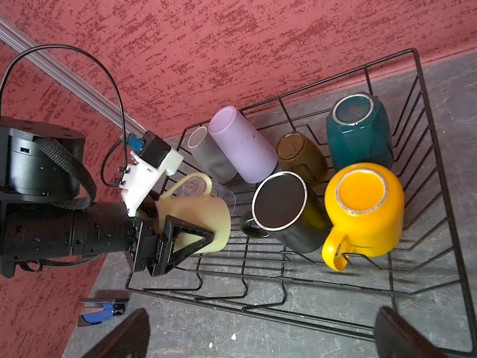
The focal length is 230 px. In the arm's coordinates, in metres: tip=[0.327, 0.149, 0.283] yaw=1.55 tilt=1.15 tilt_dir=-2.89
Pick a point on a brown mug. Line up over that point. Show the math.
Brown mug: at (302, 159)
Spot straight below the gripper: (369, 347)
Error right in the picture ≈ -0.020 m
Error up in the picture ≈ 0.220 m
Picture right, in the arm's axes = (cos(yaw), sin(yaw)) = (cos(1.55), sin(1.55)) = (0.021, 1.000)
Picture up, in the arm's axes = (-sin(yaw), cos(yaw)) = (-1.000, 0.021)
Move = error right × picture right + error up × picture up = -0.020 × (0.021, 1.000) + 0.220 × (-1.000, 0.021) = (-0.220, -0.015) m
New position = tip + move = (0.327, 0.149) + (-0.220, -0.015) = (0.107, 0.134) m
Distance to move = √((-0.220)² + (-0.015)²) = 0.221 m
Lined up before moving (within 0.02 m)? 0.221 ≥ 0.02, so no
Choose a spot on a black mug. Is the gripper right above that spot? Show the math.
Black mug: at (288, 213)
Spot straight below the gripper: (369, 347)
Error right in the picture ≈ -0.040 m
Error up in the picture ≈ 0.126 m
Picture right, in the arm's axes = (cos(yaw), sin(yaw)) = (cos(1.55), sin(1.55)) = (0.021, 1.000)
Picture up, in the arm's axes = (-sin(yaw), cos(yaw)) = (-1.000, 0.021)
Move = error right × picture right + error up × picture up = -0.040 × (0.021, 1.000) + 0.126 × (-1.000, 0.021) = (-0.127, -0.037) m
New position = tip + move = (0.327, 0.149) + (-0.127, -0.037) = (0.200, 0.112) m
Distance to move = √((-0.127)² + (-0.037)²) = 0.132 m
Lined up (within 0.02 m)? 0.132 ≥ 0.02, so no
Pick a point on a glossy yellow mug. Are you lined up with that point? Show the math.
Glossy yellow mug: at (364, 196)
Spot straight below the gripper: (369, 347)
Error right in the picture ≈ 0.048 m (measured parallel to the ground, though from here the point appears left of the landing spot)
Error up in the picture ≈ 0.120 m
Picture right, in the arm's axes = (cos(yaw), sin(yaw)) = (cos(1.55), sin(1.55)) = (0.021, 1.000)
Picture up, in the arm's axes = (-sin(yaw), cos(yaw)) = (-1.000, 0.021)
Move = error right × picture right + error up × picture up = 0.048 × (0.021, 1.000) + 0.120 × (-1.000, 0.021) = (-0.119, 0.051) m
New position = tip + move = (0.327, 0.149) + (-0.119, 0.051) = (0.208, 0.200) m
Distance to move = √((-0.119)² + 0.051²) = 0.129 m
Lined up (within 0.02 m)? 0.129 ≥ 0.02, so no
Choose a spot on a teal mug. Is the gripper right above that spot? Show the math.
Teal mug: at (357, 119)
Spot straight below the gripper: (369, 347)
Error right in the picture ≈ 0.065 m (measured parallel to the ground, though from here the point appears left of the landing spot)
Error up in the picture ≈ 0.206 m
Picture right, in the arm's axes = (cos(yaw), sin(yaw)) = (cos(1.55), sin(1.55)) = (0.021, 1.000)
Picture up, in the arm's axes = (-sin(yaw), cos(yaw)) = (-1.000, 0.021)
Move = error right × picture right + error up × picture up = 0.065 × (0.021, 1.000) + 0.206 × (-1.000, 0.021) = (-0.205, 0.069) m
New position = tip + move = (0.327, 0.149) + (-0.205, 0.069) = (0.122, 0.218) m
Distance to move = √((-0.205)² + 0.069²) = 0.216 m
Lined up (within 0.02 m)? 0.216 ≥ 0.02, so no
